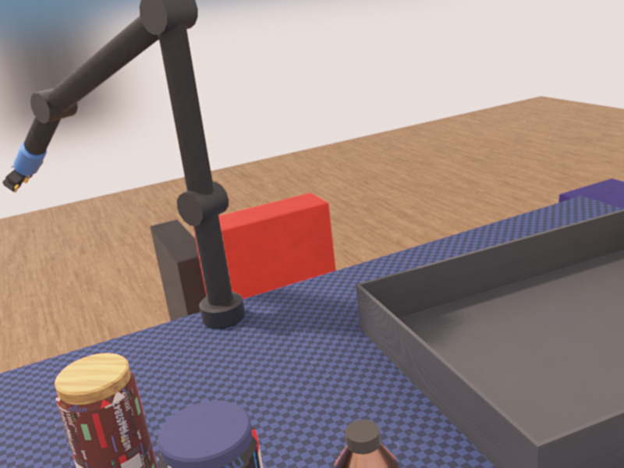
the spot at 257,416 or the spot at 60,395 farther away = spot at 257,416
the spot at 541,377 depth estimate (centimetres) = 82
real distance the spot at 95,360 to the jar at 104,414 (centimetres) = 7
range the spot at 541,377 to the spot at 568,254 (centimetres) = 33
